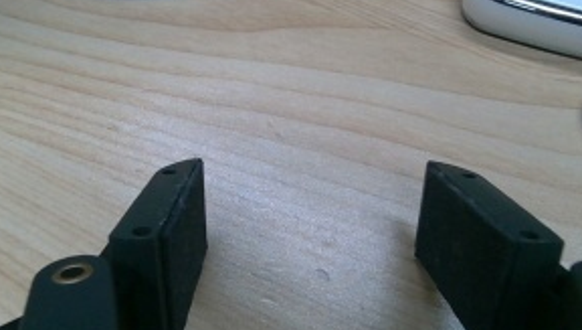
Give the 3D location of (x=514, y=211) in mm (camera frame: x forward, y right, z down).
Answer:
(75, 38, 8)

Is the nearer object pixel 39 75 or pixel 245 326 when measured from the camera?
pixel 245 326

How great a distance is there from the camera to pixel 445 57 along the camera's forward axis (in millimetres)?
142

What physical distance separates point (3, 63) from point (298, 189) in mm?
103

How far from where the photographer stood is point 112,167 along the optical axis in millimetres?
118

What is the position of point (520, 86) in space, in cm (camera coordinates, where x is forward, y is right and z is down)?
(13.7, 7.0, -2.4)

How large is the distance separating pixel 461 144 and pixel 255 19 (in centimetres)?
7.8

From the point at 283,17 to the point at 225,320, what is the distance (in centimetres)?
10.1

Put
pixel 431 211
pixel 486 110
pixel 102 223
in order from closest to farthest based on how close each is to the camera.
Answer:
pixel 431 211 < pixel 102 223 < pixel 486 110

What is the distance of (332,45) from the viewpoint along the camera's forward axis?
5.67 inches

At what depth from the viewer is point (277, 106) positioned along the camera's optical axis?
130 mm

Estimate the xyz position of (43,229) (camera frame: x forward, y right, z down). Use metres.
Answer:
(0.108, -0.063, 0.016)

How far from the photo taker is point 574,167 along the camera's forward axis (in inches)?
4.83

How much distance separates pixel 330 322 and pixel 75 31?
122 millimetres

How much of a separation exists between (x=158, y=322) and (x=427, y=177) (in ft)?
0.193

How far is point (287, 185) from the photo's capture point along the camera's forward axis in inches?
4.60

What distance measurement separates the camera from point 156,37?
144mm

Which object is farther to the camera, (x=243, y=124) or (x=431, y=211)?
(x=243, y=124)

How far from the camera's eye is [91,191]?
114mm

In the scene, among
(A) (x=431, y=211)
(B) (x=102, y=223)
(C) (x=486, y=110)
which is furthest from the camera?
(C) (x=486, y=110)

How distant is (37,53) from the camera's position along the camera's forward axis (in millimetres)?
139

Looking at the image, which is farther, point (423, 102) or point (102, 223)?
point (423, 102)
